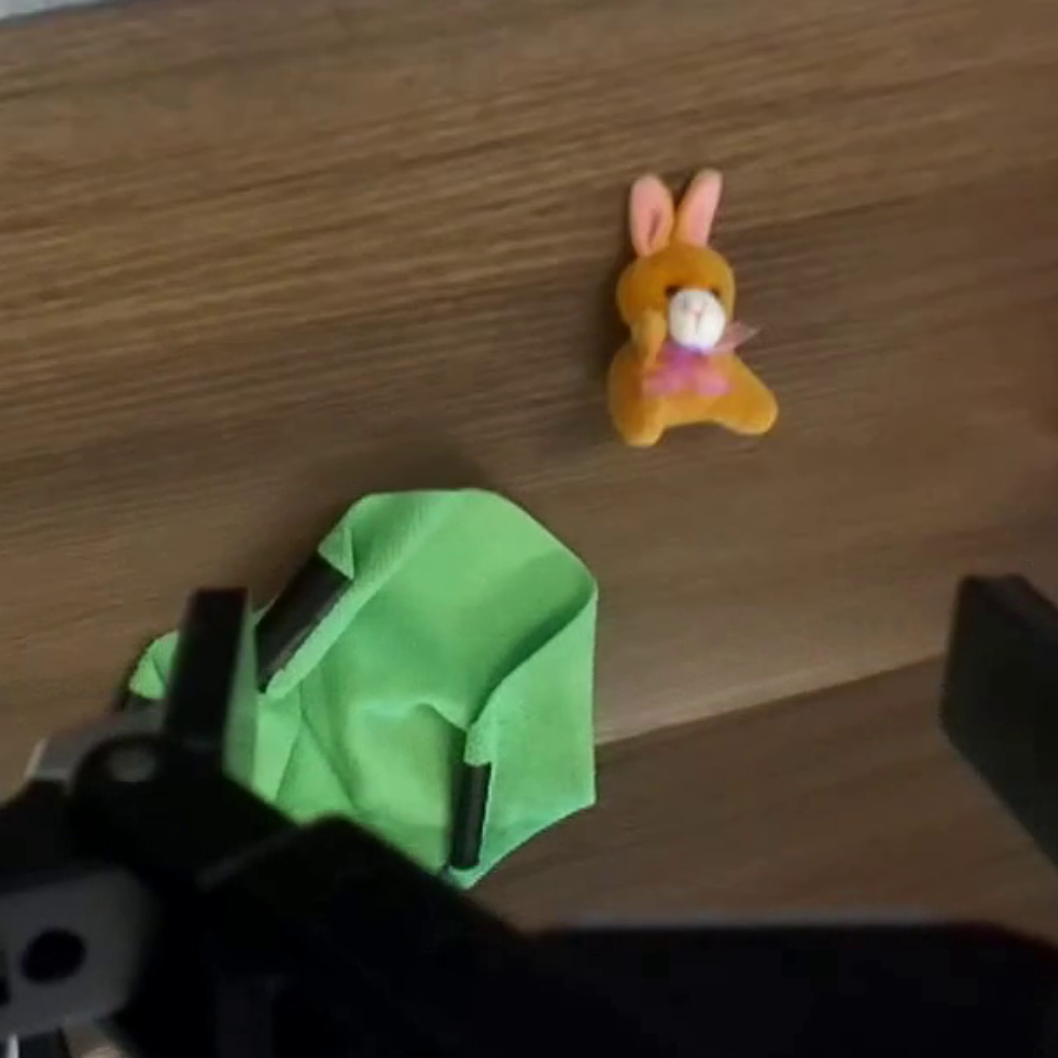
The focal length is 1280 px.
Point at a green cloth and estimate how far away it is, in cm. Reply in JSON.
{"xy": [432, 682], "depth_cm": 43.6}
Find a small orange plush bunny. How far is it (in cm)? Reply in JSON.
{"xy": [681, 380], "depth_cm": 39.8}
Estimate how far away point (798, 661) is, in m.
0.477
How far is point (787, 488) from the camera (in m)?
0.451
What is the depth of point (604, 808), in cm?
48.7
